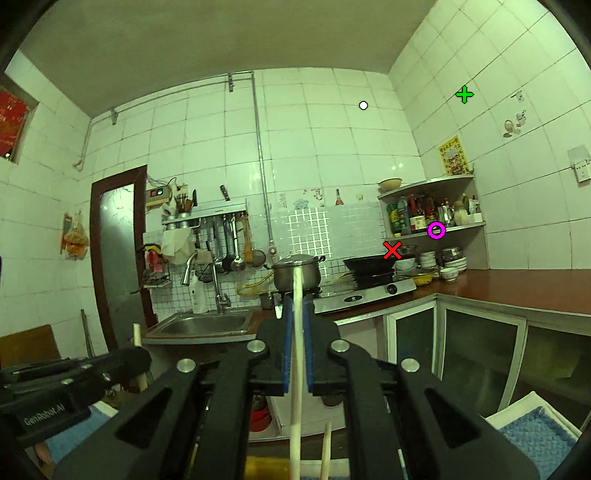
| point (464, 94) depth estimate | 0.97 meters |
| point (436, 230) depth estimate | 1.20 meters |
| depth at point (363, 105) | 1.67 meters |
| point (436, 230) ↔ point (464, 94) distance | 1.01 meters |
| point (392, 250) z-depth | 1.57 meters |
